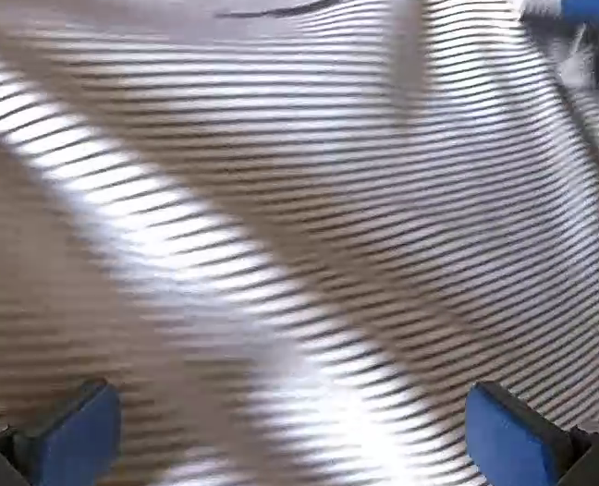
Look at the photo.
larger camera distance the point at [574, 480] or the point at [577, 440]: The point at [577, 440]
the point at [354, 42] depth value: 251 mm
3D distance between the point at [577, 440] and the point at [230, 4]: 191 mm
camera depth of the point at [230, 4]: 238 mm
